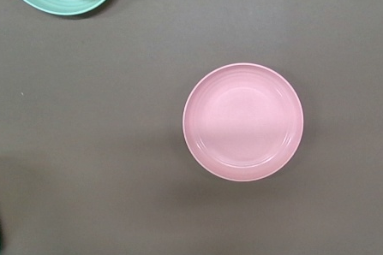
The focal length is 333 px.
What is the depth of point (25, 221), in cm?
61.7
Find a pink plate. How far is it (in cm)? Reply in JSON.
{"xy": [243, 121], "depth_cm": 56.6}
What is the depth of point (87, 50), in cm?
53.4
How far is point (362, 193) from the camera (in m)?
0.603
